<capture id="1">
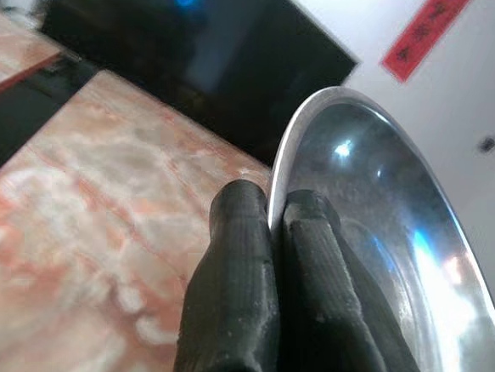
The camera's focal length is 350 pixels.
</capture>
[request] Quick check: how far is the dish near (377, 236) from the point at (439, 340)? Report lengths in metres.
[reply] 0.063 m
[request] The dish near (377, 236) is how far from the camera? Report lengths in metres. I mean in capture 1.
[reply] 0.195 m
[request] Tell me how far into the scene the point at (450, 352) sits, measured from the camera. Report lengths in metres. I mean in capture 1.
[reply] 0.182 m
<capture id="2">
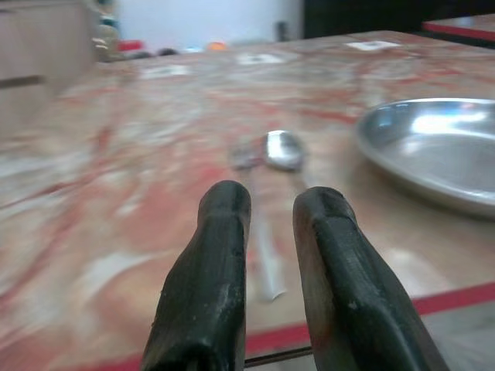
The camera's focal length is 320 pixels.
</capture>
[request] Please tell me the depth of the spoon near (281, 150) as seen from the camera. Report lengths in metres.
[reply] 0.296 m
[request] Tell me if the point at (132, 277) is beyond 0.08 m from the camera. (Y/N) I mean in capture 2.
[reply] Y
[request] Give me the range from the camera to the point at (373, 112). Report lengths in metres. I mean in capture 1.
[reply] 0.172 m
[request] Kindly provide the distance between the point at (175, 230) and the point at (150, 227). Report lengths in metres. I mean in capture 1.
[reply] 0.039 m
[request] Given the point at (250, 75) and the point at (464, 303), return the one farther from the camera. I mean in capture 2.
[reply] The point at (250, 75)
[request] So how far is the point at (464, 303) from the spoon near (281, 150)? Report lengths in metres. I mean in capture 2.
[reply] 0.180 m
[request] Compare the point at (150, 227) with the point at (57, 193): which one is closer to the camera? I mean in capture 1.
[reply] The point at (57, 193)
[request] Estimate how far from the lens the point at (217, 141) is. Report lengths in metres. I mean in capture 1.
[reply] 0.910 m
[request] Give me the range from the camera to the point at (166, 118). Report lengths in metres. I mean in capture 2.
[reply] 0.445 m
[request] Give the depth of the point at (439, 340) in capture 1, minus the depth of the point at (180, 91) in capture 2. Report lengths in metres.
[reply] -0.374 m
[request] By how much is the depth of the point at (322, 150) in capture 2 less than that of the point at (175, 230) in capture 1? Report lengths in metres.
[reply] 0.098 m
